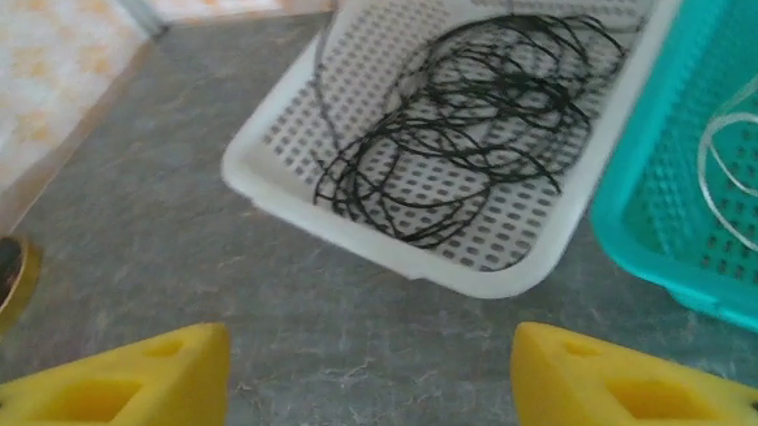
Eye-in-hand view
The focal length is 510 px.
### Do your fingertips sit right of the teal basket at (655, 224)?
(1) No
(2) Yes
(1)

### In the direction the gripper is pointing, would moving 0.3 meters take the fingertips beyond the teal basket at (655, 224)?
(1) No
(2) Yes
(2)

